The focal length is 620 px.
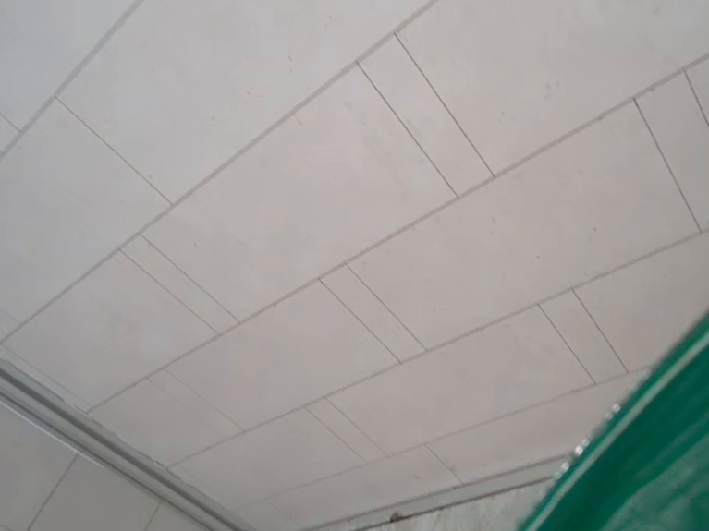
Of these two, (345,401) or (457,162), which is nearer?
(457,162)

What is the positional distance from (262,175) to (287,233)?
5.7 centimetres

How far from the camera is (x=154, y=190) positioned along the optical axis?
2.008 ft

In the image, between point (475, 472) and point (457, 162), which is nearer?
point (457, 162)

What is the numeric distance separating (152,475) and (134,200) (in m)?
0.458

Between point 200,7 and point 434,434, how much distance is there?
47.9 cm

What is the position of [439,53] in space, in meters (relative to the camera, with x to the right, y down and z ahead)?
(0.064, -0.140, 0.455)

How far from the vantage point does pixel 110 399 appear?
0.854m

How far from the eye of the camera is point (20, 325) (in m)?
0.800

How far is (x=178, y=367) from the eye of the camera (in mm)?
775

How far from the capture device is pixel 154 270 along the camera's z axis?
0.680m

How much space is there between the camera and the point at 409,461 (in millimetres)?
777

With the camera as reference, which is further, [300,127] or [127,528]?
[127,528]

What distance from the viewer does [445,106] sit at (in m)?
0.478

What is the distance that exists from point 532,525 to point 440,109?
0.431 meters

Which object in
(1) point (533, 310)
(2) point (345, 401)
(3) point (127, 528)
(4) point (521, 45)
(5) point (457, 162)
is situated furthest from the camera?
(3) point (127, 528)

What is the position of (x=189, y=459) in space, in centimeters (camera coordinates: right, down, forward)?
(-22.2, 25.7, 90.3)

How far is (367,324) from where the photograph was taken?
64.9 centimetres

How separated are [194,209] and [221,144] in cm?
7.8

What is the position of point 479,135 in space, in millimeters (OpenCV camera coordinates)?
(99, -93, 485)

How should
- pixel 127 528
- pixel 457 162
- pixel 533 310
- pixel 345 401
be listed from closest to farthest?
1. pixel 457 162
2. pixel 533 310
3. pixel 345 401
4. pixel 127 528

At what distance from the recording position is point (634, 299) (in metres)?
0.534

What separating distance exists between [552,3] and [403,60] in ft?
0.366
